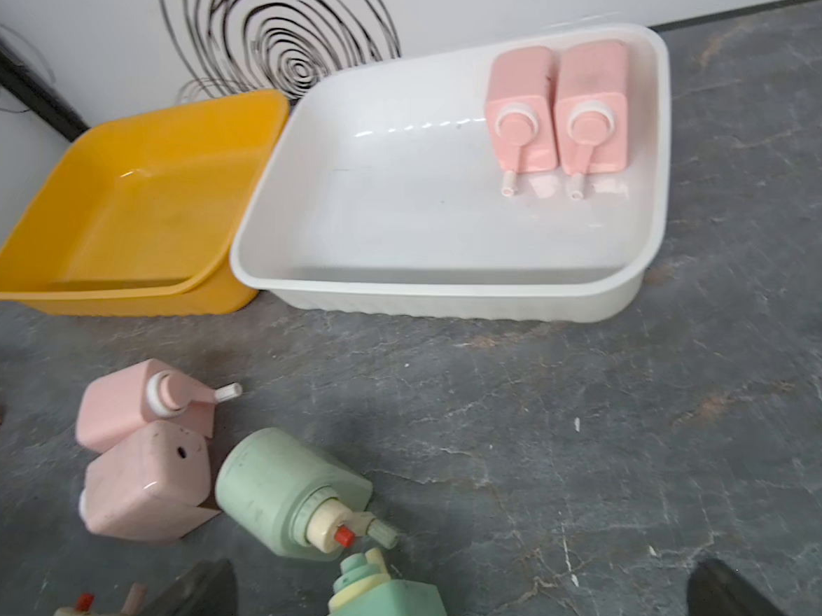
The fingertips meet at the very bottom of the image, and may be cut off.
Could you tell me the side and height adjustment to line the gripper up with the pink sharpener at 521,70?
right: 4.8 centimeters / up: 8.3 centimeters
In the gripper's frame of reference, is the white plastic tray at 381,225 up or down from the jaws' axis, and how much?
down: 4.6 centimeters
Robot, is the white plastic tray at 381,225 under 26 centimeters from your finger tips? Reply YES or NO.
NO
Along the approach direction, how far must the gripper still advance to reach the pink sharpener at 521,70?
36.6 centimeters
